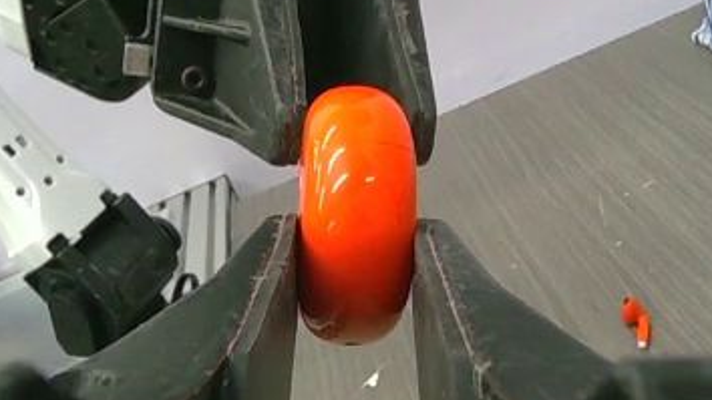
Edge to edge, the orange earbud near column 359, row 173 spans 0.020 m.
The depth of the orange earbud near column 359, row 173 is 0.131 m.
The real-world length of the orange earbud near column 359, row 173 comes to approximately 0.045 m.
